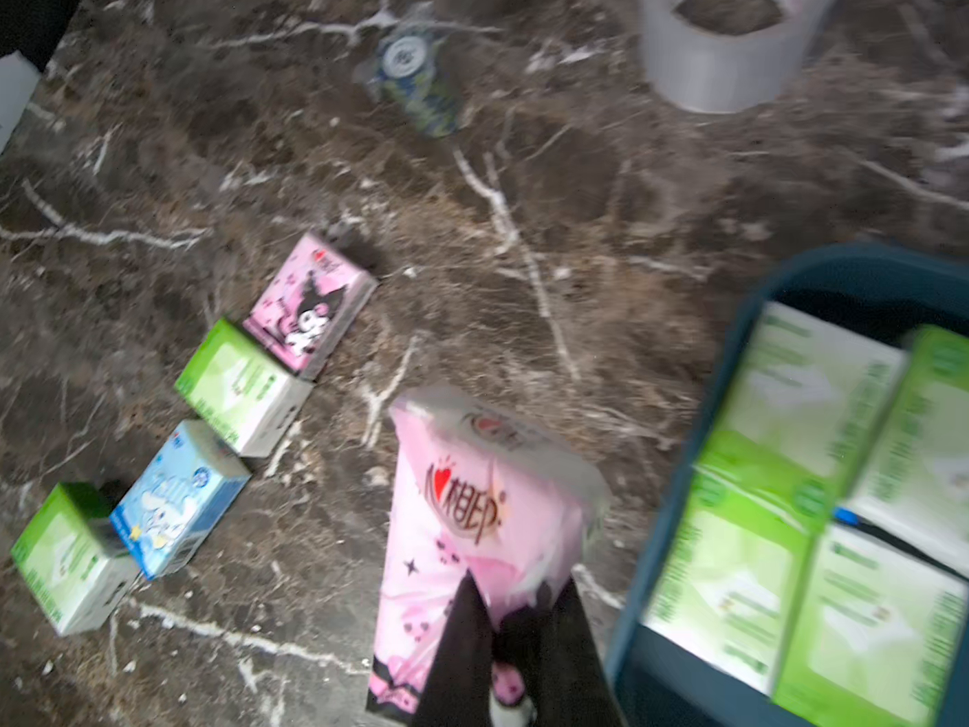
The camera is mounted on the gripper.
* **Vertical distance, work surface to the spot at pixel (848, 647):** 3 cm
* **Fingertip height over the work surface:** 17 cm
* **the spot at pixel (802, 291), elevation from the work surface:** 5 cm
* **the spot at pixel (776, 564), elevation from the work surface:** 3 cm
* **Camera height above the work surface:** 27 cm
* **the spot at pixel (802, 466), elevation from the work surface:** 6 cm
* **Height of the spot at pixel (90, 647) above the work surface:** 0 cm
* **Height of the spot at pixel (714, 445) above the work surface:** 6 cm
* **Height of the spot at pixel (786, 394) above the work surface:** 6 cm
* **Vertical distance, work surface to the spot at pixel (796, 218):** 0 cm
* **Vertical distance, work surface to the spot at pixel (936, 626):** 3 cm
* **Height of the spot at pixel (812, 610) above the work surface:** 3 cm
